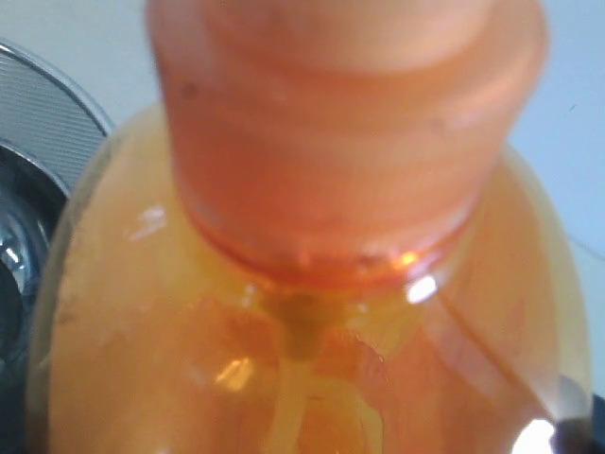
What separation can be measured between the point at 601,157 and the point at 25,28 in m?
0.427

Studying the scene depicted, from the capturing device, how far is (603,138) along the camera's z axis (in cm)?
35.6

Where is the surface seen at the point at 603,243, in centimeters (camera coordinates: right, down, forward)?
(24.9, 3.1, 38.9)

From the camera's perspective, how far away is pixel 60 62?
0.310 m

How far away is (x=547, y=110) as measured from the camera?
0.361 meters

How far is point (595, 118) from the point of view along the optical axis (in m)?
0.350

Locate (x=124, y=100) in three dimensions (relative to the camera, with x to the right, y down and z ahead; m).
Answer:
(-0.117, -0.070, 0.310)

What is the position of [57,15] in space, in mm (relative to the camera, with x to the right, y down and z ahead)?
(-172, -134, 332)

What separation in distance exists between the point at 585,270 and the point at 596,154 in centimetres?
9.3

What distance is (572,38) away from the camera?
324 millimetres

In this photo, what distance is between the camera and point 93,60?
0.320 m

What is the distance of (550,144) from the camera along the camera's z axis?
37.6cm

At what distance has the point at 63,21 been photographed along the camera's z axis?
331mm

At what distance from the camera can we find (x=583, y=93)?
34.3 centimetres
